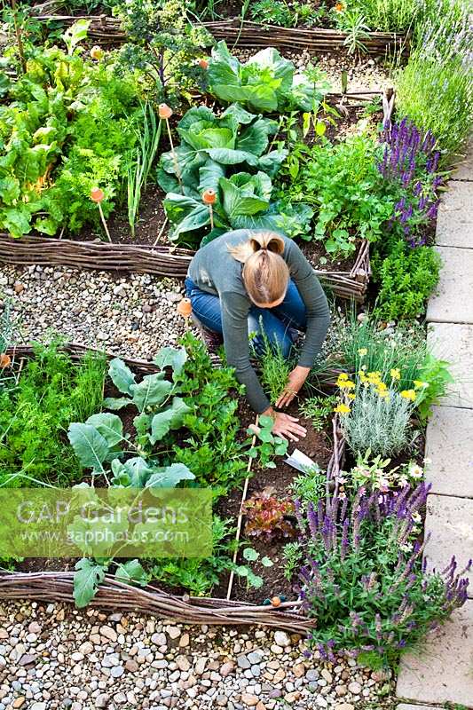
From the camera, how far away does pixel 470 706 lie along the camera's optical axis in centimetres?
327

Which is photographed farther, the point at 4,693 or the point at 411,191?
the point at 411,191

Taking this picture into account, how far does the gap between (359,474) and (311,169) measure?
6.31ft

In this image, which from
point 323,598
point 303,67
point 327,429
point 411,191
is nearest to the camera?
point 323,598

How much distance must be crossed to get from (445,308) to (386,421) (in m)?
1.03

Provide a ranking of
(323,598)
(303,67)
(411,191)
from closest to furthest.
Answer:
(323,598), (411,191), (303,67)

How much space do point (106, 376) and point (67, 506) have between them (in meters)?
0.75

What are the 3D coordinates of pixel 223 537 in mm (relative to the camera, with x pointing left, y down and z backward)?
(57, 777, -3721)

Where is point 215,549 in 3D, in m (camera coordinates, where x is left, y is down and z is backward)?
(0.09, 0.82, -3.67)

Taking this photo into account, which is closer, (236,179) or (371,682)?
(371,682)

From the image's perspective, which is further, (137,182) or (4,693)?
(137,182)

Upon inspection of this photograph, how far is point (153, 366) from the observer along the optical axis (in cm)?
418

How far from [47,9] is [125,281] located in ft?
8.27

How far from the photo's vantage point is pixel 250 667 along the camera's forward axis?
3.43 meters

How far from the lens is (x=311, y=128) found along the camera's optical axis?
5.34 metres

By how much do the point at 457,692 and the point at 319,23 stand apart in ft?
14.8

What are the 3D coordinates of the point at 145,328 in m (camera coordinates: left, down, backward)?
(0.47, -0.14, -4.57)

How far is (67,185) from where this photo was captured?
4.81 metres

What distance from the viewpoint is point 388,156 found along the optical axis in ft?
15.8

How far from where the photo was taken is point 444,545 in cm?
373

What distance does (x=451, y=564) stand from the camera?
11.2 feet

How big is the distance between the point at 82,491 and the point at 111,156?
6.99ft

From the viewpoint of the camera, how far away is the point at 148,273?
15.7 feet
